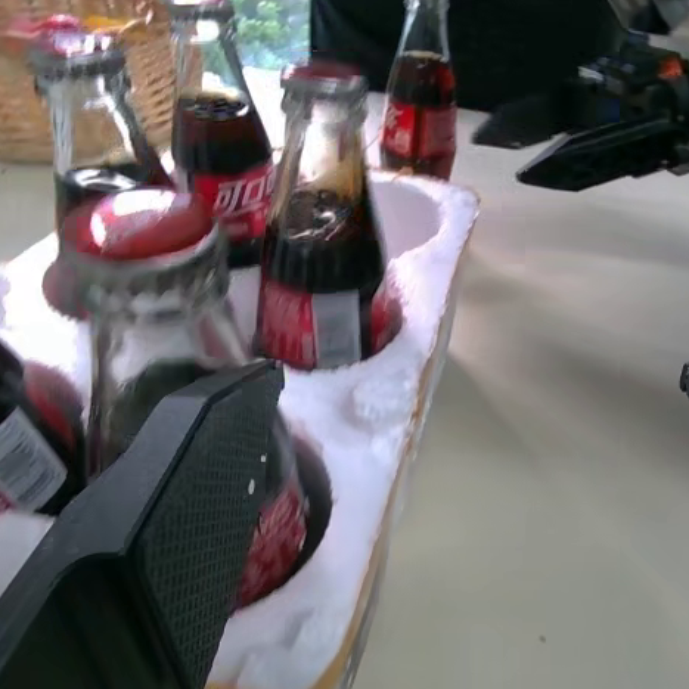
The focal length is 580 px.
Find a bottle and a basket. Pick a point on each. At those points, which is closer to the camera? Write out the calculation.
Bottle: pixel (419, 132), depth ~ 38.7 cm
Basket: pixel (3, 117), depth ~ 45.0 cm
Comparison: 38.7 < 45.0
Answer: bottle
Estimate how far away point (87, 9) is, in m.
0.549
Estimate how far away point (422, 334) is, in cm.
21.0
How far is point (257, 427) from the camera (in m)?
0.091
